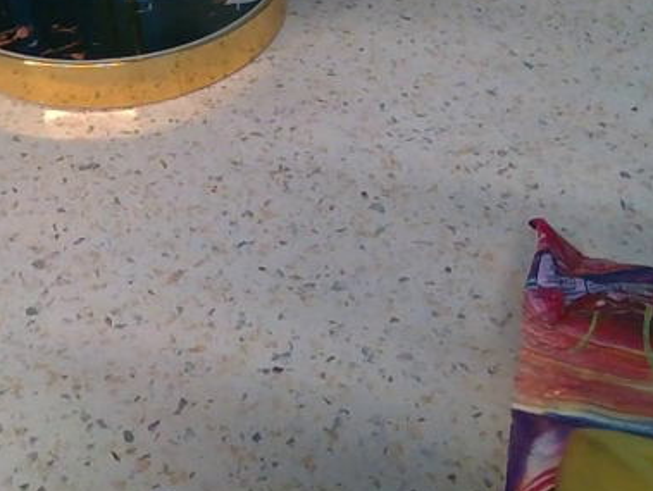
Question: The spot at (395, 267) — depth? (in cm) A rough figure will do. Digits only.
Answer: 21

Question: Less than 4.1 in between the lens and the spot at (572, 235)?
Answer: Nope

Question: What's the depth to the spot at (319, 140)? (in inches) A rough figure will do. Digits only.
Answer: 10

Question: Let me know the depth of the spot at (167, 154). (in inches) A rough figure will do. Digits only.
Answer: 9

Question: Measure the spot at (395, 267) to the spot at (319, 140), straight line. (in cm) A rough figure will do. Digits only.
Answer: 6

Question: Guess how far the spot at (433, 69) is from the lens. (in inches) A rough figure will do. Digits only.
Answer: 11

